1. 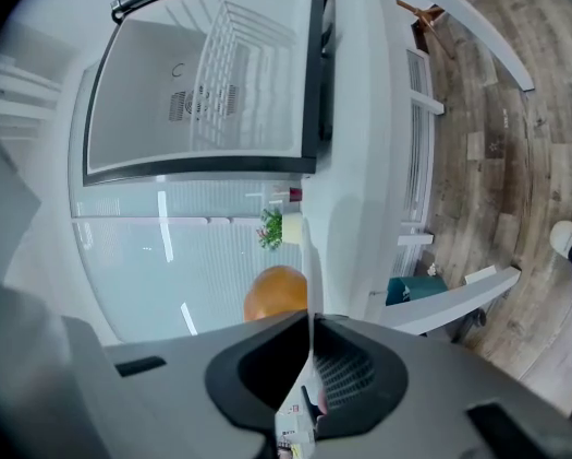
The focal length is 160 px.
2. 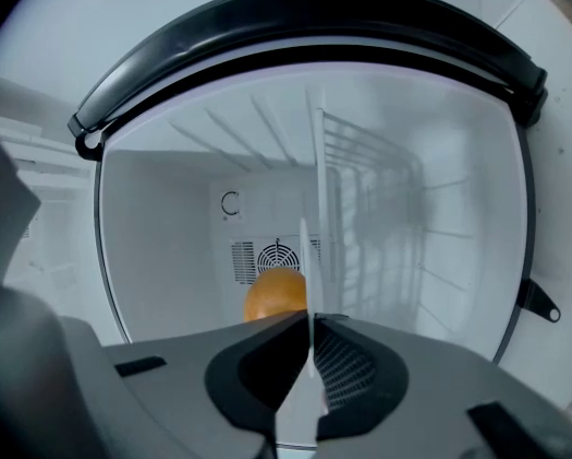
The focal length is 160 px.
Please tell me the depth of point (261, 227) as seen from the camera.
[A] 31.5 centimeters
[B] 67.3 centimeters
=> [A] 31.5 centimeters
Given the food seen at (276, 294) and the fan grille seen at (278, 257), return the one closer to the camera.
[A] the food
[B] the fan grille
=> [A] the food
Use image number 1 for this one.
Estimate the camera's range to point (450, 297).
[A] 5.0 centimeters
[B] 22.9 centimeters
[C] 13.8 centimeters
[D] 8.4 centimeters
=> [B] 22.9 centimeters
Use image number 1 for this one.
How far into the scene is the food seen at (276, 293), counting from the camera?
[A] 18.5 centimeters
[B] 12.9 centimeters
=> [B] 12.9 centimeters
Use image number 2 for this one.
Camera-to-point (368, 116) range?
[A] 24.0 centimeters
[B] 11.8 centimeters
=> [B] 11.8 centimeters
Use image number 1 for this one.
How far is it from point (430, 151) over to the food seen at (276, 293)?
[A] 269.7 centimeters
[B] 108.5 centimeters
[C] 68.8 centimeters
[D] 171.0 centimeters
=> [B] 108.5 centimeters
